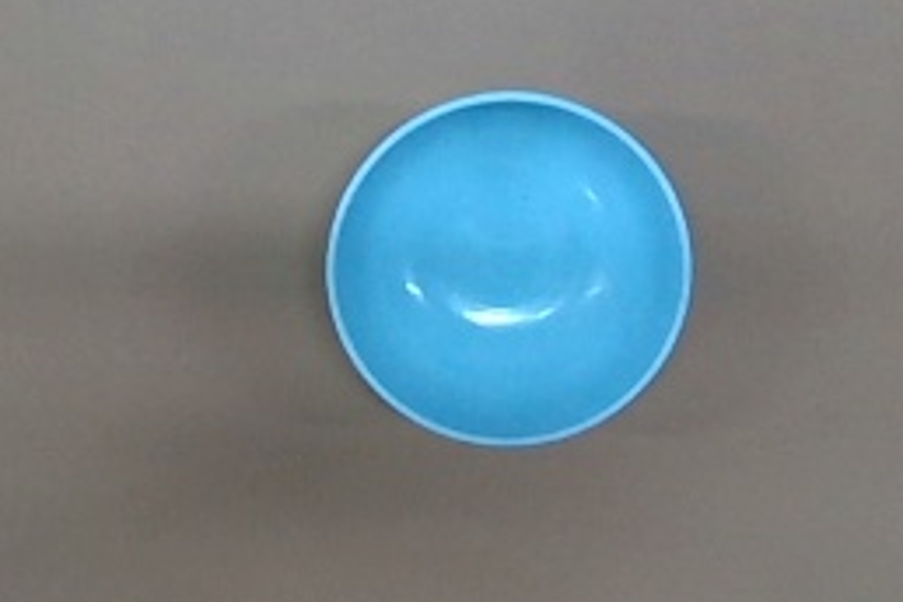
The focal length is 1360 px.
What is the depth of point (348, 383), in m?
0.567
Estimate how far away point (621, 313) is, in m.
0.542
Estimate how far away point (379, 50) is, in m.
0.540
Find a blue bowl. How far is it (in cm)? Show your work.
Position in the image: (509, 257)
Endpoints: (327, 267), (691, 267)
Size in the image = 691 - 327 = 364 px
Real size: about 14.1 cm
Depth = focal length * real size / size in the image = 1360 * 14.1 / 364 = 52.7 cm
